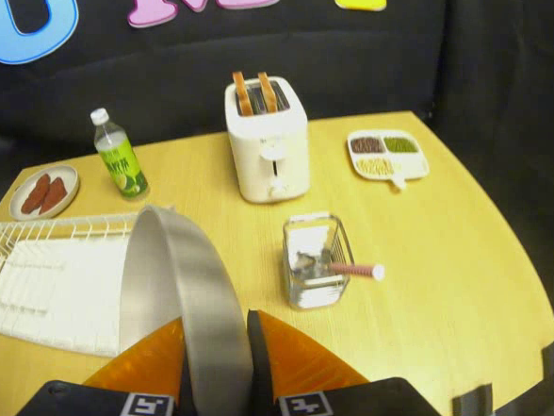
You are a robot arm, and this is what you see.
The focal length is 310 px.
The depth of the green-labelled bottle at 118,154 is 18.3 inches.
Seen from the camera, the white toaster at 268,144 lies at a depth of 17.1 inches.
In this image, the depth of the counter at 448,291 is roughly 14.6 inches.
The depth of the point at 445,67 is 31.9 inches.
